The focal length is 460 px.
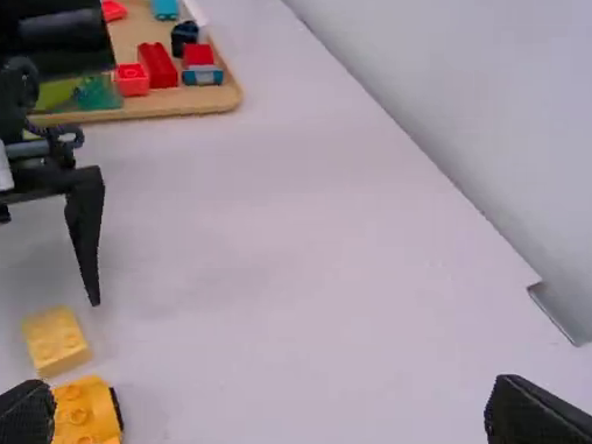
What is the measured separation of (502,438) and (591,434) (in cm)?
2.5

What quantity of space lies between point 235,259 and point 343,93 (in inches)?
12.75

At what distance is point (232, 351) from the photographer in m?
0.324

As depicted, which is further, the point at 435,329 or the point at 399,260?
the point at 399,260

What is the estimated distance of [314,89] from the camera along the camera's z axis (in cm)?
60.5

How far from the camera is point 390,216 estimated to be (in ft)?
1.526

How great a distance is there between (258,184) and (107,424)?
26.4 cm

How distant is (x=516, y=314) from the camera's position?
0.414 metres

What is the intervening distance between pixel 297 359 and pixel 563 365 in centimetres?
23.0

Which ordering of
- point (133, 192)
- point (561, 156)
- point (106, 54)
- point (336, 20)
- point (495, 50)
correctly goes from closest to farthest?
point (106, 54) → point (133, 192) → point (561, 156) → point (495, 50) → point (336, 20)

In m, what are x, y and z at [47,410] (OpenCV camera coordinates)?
(-0.051, 0.039, 0.089)

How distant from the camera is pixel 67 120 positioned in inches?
17.42

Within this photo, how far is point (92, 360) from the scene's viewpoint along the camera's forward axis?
11.65 inches

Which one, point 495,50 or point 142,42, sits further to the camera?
point 142,42

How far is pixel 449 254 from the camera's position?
0.448 meters

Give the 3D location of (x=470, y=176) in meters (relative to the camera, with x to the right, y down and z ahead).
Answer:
(0.199, -0.052, 0.536)

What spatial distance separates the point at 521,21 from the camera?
45.5 centimetres

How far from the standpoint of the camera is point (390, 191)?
1.619ft

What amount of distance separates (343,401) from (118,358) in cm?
15.8

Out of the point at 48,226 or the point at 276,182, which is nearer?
the point at 48,226

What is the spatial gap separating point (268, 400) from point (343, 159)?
0.953 feet

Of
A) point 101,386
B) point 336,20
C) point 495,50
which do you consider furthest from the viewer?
point 336,20

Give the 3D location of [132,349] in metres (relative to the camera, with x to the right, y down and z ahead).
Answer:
(-0.113, 0.088, 0.308)
